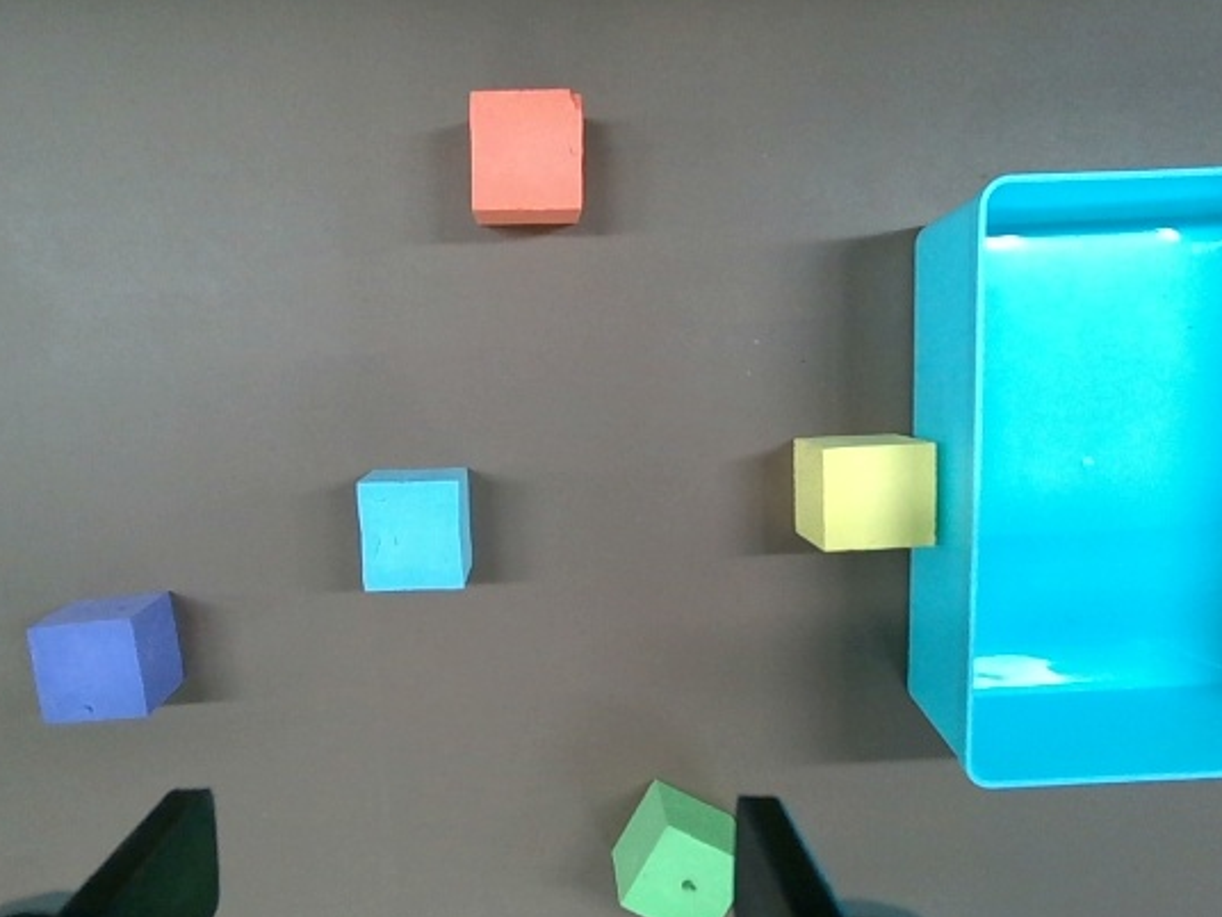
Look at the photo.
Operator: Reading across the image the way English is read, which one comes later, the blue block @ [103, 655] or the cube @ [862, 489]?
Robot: the cube
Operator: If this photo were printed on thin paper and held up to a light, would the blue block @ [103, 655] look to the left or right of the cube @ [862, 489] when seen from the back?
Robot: right
